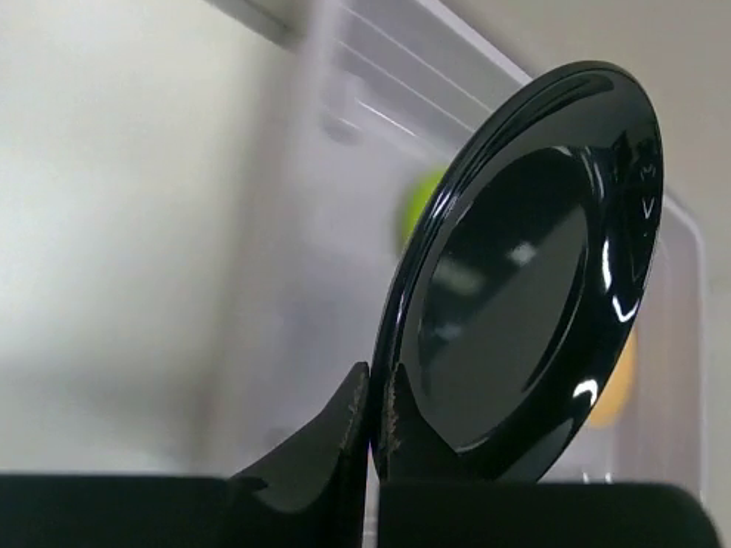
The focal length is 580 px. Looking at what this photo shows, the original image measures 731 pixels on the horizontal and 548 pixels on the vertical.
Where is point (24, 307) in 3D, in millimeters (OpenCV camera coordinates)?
(-190, 19, 333)

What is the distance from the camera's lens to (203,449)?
1.249ft

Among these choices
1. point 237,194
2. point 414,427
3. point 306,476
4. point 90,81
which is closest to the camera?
point 306,476

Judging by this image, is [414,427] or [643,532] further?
[414,427]

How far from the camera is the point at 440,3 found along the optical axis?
1.411 feet

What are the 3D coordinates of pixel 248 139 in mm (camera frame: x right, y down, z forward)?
(-85, -99, 440)

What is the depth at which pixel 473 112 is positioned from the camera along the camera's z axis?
0.53 metres

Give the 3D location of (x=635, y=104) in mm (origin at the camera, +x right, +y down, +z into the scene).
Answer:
(86, -54, 181)

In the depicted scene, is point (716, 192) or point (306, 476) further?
point (716, 192)

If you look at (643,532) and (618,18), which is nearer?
(643,532)

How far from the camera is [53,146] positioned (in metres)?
0.35

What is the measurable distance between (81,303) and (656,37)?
45.4cm

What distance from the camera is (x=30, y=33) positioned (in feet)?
1.17

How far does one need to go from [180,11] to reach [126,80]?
0.235 ft

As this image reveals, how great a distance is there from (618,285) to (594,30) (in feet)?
1.04

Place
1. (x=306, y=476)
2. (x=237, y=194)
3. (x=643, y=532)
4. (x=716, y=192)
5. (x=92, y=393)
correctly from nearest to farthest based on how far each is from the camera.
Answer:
(x=643, y=532), (x=306, y=476), (x=92, y=393), (x=237, y=194), (x=716, y=192)

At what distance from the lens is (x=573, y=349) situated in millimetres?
213

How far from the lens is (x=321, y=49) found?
1.141 ft

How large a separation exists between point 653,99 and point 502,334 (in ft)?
1.44

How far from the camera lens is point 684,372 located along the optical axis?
66.9cm

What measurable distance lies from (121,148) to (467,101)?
0.29m

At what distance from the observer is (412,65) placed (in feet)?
1.56

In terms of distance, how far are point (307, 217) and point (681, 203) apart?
0.49 meters
